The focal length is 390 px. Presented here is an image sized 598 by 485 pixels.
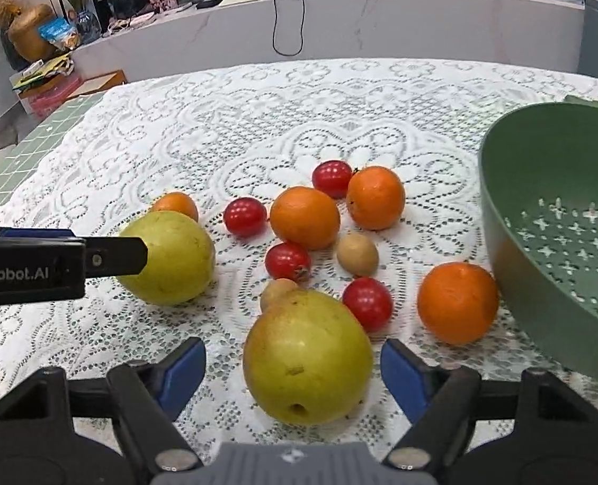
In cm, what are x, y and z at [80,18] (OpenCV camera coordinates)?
(-116.5, -121.4, 164.6)

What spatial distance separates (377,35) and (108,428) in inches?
60.90

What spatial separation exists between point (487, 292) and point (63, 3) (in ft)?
8.09

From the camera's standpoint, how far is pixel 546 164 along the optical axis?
0.24 m

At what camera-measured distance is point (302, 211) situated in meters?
0.25

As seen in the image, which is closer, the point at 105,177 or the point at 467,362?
the point at 467,362

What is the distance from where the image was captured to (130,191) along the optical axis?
377 millimetres

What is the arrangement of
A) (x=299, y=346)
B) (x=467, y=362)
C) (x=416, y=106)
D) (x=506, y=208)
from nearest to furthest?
(x=299, y=346) → (x=467, y=362) → (x=506, y=208) → (x=416, y=106)

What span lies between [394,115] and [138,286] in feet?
0.98

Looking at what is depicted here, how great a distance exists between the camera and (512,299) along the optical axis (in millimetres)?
179

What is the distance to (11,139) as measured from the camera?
1184mm

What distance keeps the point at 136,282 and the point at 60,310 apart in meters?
0.11

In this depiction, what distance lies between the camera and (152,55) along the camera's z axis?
5.386 feet

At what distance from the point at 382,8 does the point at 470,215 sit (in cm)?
134.4

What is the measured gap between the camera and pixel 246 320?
24.8 cm

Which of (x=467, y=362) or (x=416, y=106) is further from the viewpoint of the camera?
(x=416, y=106)

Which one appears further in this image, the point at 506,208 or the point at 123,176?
the point at 123,176

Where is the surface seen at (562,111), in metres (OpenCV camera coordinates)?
(0.183, -0.092, 0.221)

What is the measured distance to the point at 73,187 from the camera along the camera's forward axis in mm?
414

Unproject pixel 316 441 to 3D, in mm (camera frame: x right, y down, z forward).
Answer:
(9, 104, 188)

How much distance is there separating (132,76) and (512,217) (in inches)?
78.06

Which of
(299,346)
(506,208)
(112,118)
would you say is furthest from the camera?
(112,118)

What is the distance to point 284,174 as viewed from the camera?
344 millimetres
